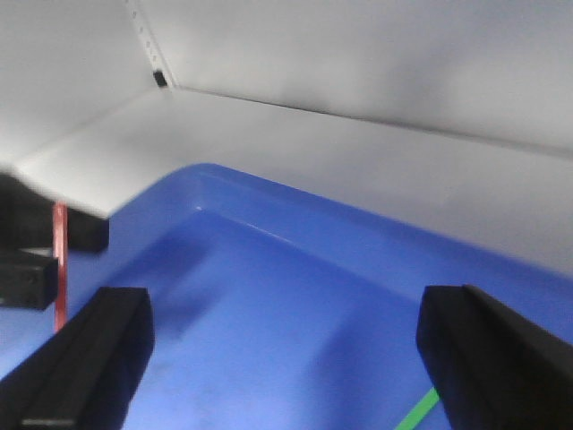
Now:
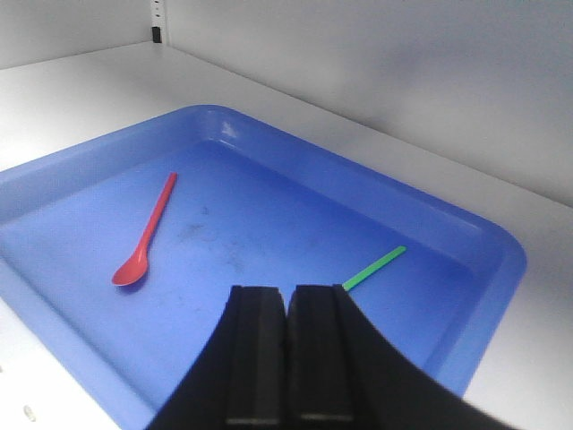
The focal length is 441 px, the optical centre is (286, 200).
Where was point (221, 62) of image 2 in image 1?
[229, 90]
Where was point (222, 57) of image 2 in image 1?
[228, 85]
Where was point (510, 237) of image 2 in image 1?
out of view
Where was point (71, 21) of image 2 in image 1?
[63, 94]
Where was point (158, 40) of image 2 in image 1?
[164, 84]
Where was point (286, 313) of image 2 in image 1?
on the gripper
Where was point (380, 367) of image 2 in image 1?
on the gripper
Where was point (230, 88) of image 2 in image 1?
[237, 122]
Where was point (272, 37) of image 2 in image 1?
[269, 47]
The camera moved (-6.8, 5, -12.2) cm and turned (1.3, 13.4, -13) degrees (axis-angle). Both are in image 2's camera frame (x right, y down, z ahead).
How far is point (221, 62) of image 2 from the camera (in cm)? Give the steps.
In image 1: (229, 90)
Lens distortion: small
Corrected for the turn = (229, 90) rotated by (-1.3, -13.4, 13) degrees = (148, 73)
Shift in x = 148 − 221 = -73 px
Pixels from centre = 148 − 286 = -138 px
Depth = (focal length × move right − pixels from centre × move ahead) / shift = (441 × (-6.8) − (-138) × (-12.2)) / (-73) = (-2998.8 − 1683.6) / (-73) = -4682.4 / (-73) = 64.1 cm
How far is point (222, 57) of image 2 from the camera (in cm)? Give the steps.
In image 1: (228, 85)
Lens distortion: small
Corrected for the turn = (228, 85) rotated by (-1.3, -13.4, 13) degrees = (148, 67)
Shift in x = 148 − 222 = -74 px
Pixels from centre = 148 − 286 = -138 px
Depth = (focal length × move right − pixels from centre × move ahead) / shift = (441 × (-6.8) − (-138) × (-12.2)) / (-74) = (-2998.8 − 1683.6) / (-74) = -4682.4 / (-74) = 63.3 cm
